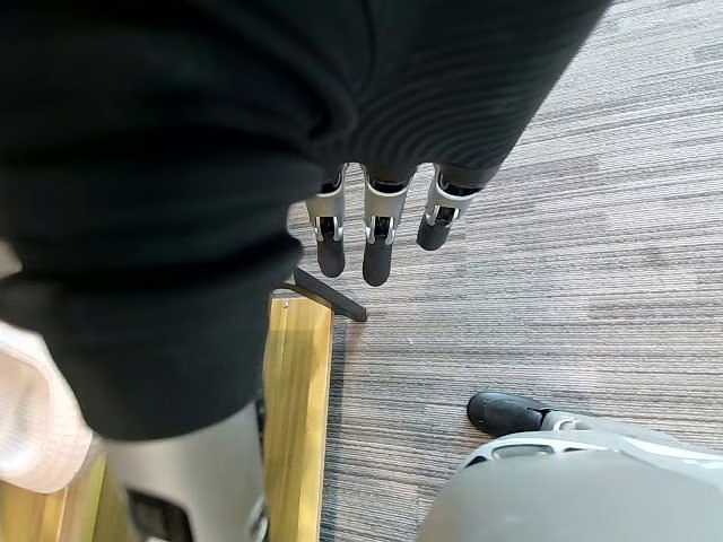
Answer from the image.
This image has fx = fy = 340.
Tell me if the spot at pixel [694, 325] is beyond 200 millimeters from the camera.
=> yes
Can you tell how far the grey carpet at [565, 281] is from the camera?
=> roughly 512 millimeters
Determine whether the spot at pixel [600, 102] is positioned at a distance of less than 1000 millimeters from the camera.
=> yes
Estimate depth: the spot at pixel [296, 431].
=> roughly 524 millimeters
